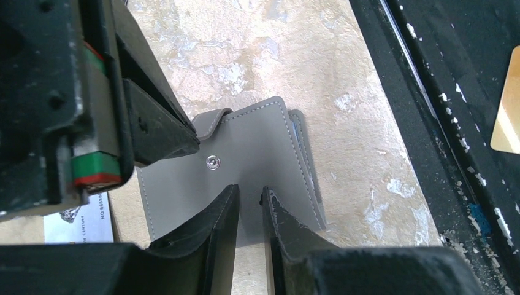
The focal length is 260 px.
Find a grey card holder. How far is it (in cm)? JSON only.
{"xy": [253, 155], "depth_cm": 15.5}
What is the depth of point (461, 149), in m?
0.138
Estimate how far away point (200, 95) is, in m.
0.186
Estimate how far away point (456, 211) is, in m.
0.151
